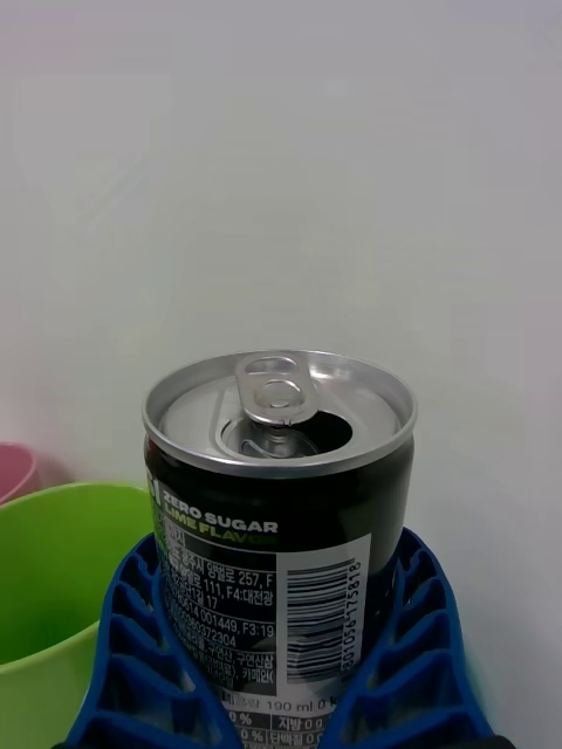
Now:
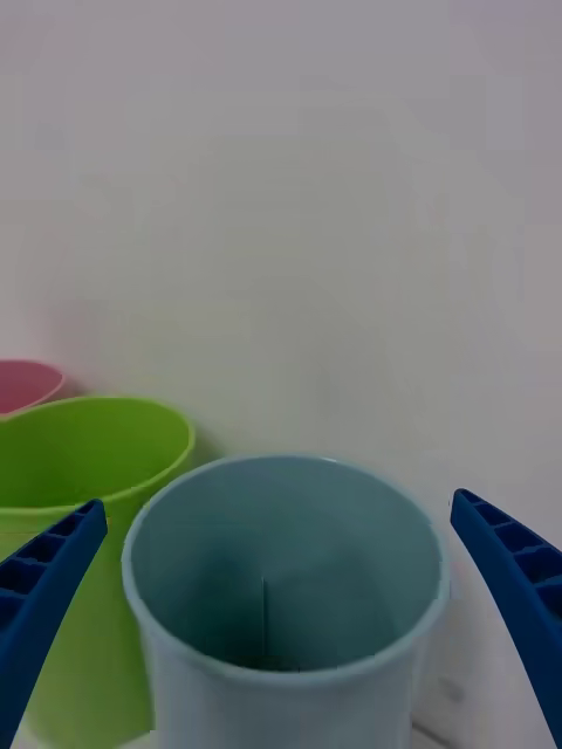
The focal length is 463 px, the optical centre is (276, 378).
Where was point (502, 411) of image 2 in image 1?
[540, 492]
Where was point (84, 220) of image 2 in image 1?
[34, 292]
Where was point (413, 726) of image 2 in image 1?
out of view
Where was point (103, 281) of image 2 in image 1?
[62, 356]
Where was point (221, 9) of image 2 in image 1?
[145, 44]
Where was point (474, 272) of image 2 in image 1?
[484, 325]
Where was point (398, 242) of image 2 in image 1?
[384, 295]
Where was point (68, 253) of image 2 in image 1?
[23, 328]
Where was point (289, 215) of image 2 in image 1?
[252, 272]
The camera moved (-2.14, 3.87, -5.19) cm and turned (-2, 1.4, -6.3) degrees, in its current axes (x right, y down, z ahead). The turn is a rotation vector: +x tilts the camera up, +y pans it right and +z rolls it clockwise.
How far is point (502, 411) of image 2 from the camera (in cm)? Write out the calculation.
In image 1: (540, 492)
Lens distortion: small
Without the rotation = (540, 492) rotated by (2, -1.4, 6.3) degrees = (510, 501)
Parallax in y = 501 - 411 = 90 px
Pixels from centre = 501 - 378 = 123 px
Depth = (focal length * move down - pixels from centre * move ahead) / parallax = (463 * 3.87 - 123 * (-5.19)) / 90 = (1791.81 - (-638.37)) / 90 = 2430.18 / 90 = 27.0 cm
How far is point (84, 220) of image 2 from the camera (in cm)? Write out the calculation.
In image 1: (34, 292)
Lens distortion: small
Without the rotation = (34, 292) rotated by (2, -1.4, 6.3) degrees = (29, 247)
Parallax in x = 29 - 84 = -55 px
Pixels from centre = 29 - 276 = -247 px
Depth = (focal length * move right - pixels from centre * move ahead) / parallax = (463 * (-2.14) - (-247) * (-5.19)) / (-55) = (-990.82 - 1281.93) / (-55) = -2272.75 / (-55) = 41.3 cm
